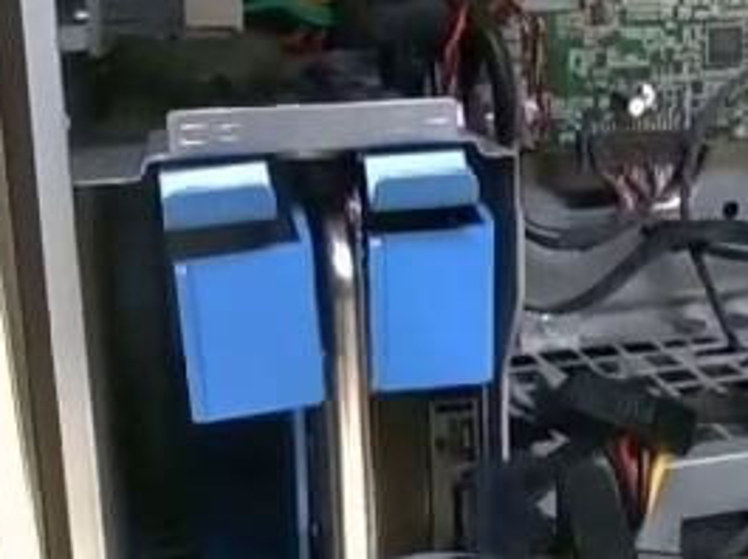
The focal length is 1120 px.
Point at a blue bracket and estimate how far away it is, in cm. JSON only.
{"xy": [241, 247], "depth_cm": 17.0}
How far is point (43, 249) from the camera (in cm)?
15.1
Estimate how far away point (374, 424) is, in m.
0.186
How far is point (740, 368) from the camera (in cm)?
32.1
